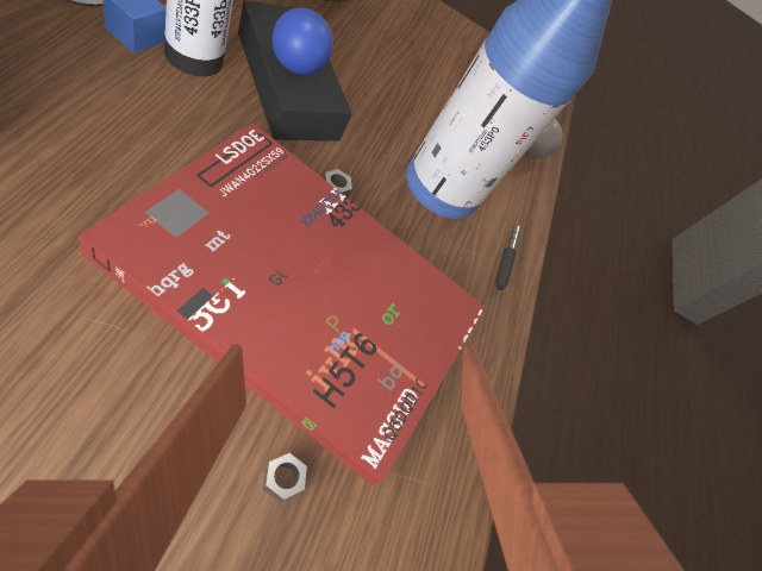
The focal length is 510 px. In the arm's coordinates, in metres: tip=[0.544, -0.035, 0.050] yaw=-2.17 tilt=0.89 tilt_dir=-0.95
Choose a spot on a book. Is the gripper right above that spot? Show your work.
Book: at (293, 294)
Where the gripper would land if lowered straight down: (259, 474)
Offset right in the picture ≈ 0.003 m
Offset up in the picture ≈ 0.097 m
Picture right, in the arm's axes = (cos(yaw), sin(yaw)) = (cos(-2.17), sin(-2.17)) = (-0.564, -0.826)
Picture up, in the arm's axes = (-sin(yaw), cos(yaw)) = (0.826, -0.564)
Move = offset right × picture right + offset up × picture up = 0.003 × (-0.564, -0.826) + 0.097 × (0.826, -0.564) = (0.078, -0.057) m
New position = tip + move = (0.544, -0.035) + (0.078, -0.057) = (0.622, -0.092) m
Distance to move = √(0.078² + (-0.057)²) = 0.097 m
Lined up (within 0.02 m)? 0.097 ≥ 0.02, so no
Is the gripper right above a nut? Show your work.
Nut: at (295, 470)
Where the gripper would land if lowered straight down: (259, 474)
Offset right in the picture ≈ 0.017 m
Offset up in the picture ≈ 0.002 m
Picture right, in the arm's axes = (cos(yaw), sin(yaw)) = (cos(-2.17), sin(-2.17)) = (-0.564, -0.826)
Picture up, in the arm's axes = (-sin(yaw), cos(yaw)) = (0.826, -0.564)
Move = offset right × picture right + offset up × picture up = 0.017 × (-0.564, -0.826) + 0.002 × (0.826, -0.564) = (-0.008, -0.015) m
New position = tip + move = (0.544, -0.035) + (-0.008, -0.015) = (0.536, -0.050) m
Distance to move = √((-0.008)² + (-0.015)²) = 0.017 m
Lined up (within 0.02 m)? 0.017 < 0.02, so yes
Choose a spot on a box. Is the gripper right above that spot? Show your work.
Box: at (287, 89)
Where the gripper would land if lowered straight down: (259, 474)
Offset right in the picture ≈ -0.020 m (as if seen from straight overhead; perspective puts the point's pixel right of the landing spot)
Offset up in the picture ≈ 0.256 m
Picture right, in the arm's axes = (cos(yaw), sin(yaw)) = (cos(-2.17), sin(-2.17)) = (-0.564, -0.826)
Picture up, in the arm's axes = (-sin(yaw), cos(yaw)) = (0.826, -0.564)
Move = offset right × picture right + offset up × picture up = -0.020 × (-0.564, -0.826) + 0.256 × (0.826, -0.564) = (0.223, -0.128) m
New position = tip + move = (0.544, -0.035) + (0.223, -0.128) = (0.767, -0.163) m
Distance to move = √(0.223² + (-0.128)²) = 0.257 m
Lined up (within 0.02 m)? 0.257 ≥ 0.02, so no
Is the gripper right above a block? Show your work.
Block: at (136, 23)
Where the gripper would land if lowered straight down: (259, 474)
Offset right in the picture ≈ -0.126 m
Offset up in the picture ≈ 0.280 m
Picture right, in the arm's axes = (cos(yaw), sin(yaw)) = (cos(-2.17), sin(-2.17)) = (-0.564, -0.826)
Picture up, in the arm's axes = (-sin(yaw), cos(yaw)) = (0.826, -0.564)
Move = offset right × picture right + offset up × picture up = -0.126 × (-0.564, -0.826) + 0.280 × (0.826, -0.564) = (0.302, -0.054) m
New position = tip + move = (0.544, -0.035) + (0.302, -0.054) = (0.846, -0.089) m
Distance to move = √(0.302² + (-0.054)²) = 0.307 m
Lined up (within 0.02 m)? 0.307 ≥ 0.02, so no
